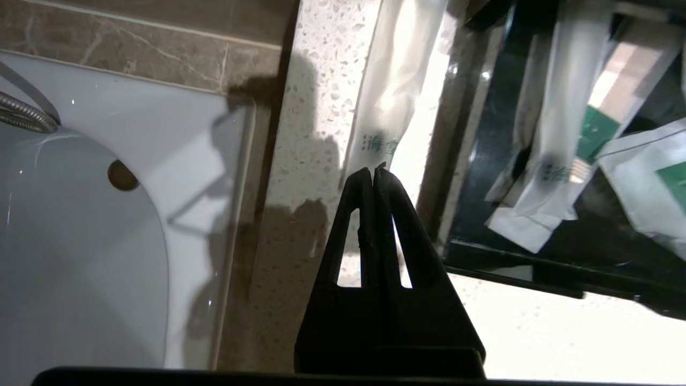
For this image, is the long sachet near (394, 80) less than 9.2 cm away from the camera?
nope
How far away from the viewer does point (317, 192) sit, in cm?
The camera is 23.3 cm from point (317, 192).
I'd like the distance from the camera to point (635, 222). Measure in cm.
Roughly 21.5 cm.
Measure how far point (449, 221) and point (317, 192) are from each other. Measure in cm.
8.7 cm or so.
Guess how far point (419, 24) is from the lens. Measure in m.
Around 0.204 m.
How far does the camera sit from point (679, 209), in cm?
It's roughly 18.7 cm from the lens.
